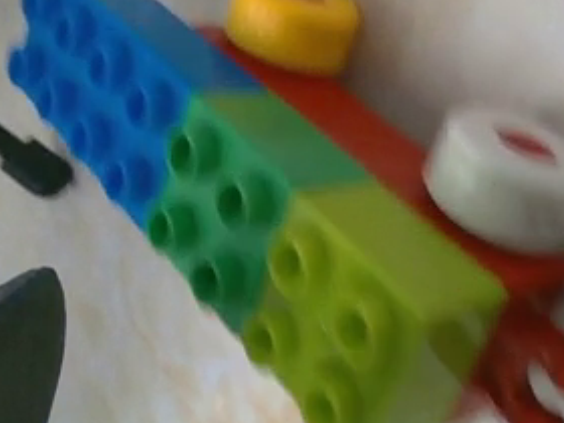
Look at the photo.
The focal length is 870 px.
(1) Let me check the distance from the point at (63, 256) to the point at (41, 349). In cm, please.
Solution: 18.0 cm
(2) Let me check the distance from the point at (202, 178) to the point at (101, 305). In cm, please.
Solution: 15.5 cm
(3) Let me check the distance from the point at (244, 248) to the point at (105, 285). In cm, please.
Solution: 15.3 cm
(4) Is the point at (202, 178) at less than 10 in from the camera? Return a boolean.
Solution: true
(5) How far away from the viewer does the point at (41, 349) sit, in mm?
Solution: 140 mm
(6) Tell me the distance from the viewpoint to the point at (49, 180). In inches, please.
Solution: 11.7 in
